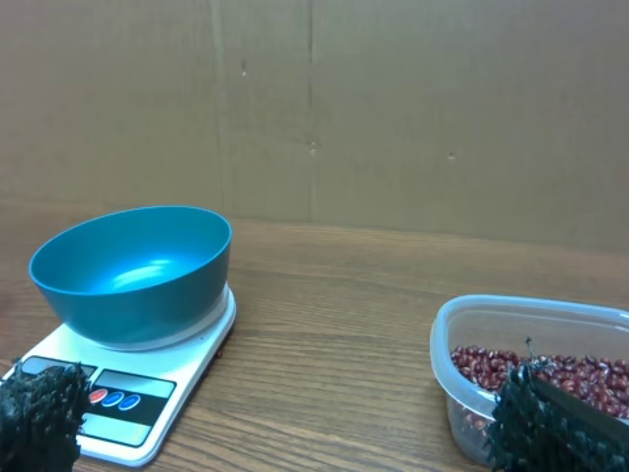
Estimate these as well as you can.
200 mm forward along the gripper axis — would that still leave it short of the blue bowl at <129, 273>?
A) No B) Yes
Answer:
B)
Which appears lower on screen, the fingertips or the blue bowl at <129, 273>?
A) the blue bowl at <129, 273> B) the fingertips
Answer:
B)
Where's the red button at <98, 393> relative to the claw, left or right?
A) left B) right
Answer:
A)
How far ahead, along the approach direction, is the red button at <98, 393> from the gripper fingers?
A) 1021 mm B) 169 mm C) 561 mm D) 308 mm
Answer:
B)
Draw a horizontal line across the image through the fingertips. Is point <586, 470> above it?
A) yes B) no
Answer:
B)
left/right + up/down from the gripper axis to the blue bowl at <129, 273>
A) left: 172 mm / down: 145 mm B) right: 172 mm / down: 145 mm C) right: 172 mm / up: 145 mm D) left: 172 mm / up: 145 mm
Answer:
A)
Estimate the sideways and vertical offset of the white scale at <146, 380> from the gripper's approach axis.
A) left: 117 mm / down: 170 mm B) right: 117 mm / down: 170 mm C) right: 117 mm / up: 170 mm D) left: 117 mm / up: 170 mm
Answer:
A)
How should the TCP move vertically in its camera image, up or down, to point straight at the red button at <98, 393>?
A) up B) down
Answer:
B)
